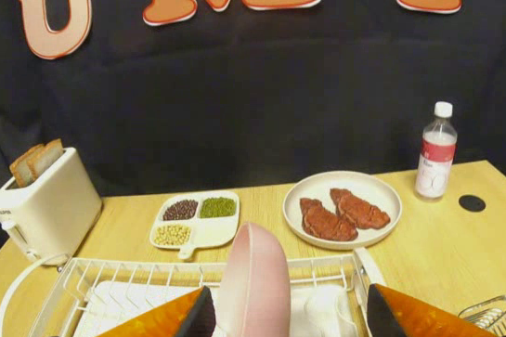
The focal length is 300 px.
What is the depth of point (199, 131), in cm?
60.3
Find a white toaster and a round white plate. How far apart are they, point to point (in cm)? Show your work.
White toaster: pixel (45, 213), depth ≈ 35.0 cm
Round white plate: pixel (368, 187), depth ≈ 51.6 cm
Offset across the image ≈ 50.9 cm
Depth offset = 51.6 - 35.0 = 16.6 cm
Total distance = √(offset across the image² + depth offset²) = √(50.9² + 16.6²) = 53.5 cm
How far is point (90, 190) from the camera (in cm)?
49.7
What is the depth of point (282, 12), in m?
0.479
